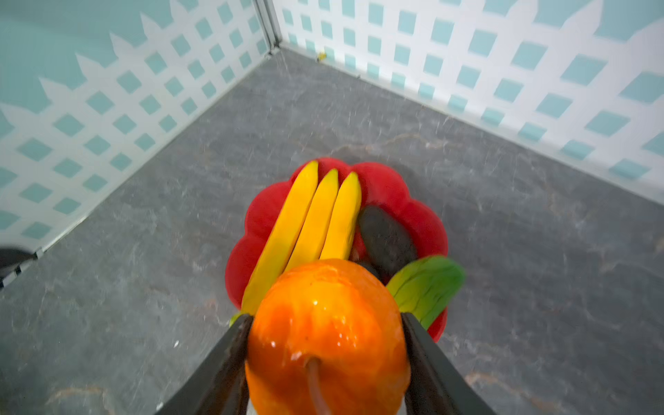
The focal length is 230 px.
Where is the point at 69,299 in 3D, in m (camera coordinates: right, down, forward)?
(-0.387, 0.143, 0.349)

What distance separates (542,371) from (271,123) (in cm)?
49.5

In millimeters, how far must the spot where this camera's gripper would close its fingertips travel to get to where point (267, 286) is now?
183

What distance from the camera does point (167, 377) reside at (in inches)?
11.13

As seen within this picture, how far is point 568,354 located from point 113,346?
537mm

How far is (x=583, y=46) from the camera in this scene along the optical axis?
0.269 m

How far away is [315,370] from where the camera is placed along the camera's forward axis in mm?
68

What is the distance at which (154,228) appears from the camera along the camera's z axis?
38.4 centimetres

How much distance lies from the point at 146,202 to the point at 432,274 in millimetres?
463

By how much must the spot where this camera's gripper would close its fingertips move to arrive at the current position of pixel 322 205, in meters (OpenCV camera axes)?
(-0.005, -0.042, 0.208)

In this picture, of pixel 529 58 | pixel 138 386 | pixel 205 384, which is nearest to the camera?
pixel 205 384

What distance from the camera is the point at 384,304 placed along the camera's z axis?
8.2 cm

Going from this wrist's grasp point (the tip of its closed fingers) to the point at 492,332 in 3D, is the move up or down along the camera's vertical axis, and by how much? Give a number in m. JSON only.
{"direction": "down", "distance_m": 0.087}

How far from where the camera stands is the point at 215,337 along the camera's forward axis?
0.296m

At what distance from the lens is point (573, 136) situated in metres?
0.336

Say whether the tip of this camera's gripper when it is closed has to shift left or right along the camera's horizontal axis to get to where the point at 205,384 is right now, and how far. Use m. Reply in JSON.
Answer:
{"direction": "left", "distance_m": 0.033}

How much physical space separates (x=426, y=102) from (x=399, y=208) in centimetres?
25.4

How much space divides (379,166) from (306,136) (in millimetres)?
170

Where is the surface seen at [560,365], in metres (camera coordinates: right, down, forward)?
(0.236, 0.158, 0.235)

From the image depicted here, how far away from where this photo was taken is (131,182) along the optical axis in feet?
1.440

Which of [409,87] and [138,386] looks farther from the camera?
[409,87]

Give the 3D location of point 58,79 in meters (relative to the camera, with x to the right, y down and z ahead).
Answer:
(-0.433, -0.179, 0.373)

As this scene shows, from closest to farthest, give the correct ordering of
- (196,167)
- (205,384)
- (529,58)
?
1. (205,384)
2. (529,58)
3. (196,167)

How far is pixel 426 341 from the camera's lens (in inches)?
3.09

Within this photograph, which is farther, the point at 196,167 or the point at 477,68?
the point at 196,167

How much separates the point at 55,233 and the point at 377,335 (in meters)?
0.679
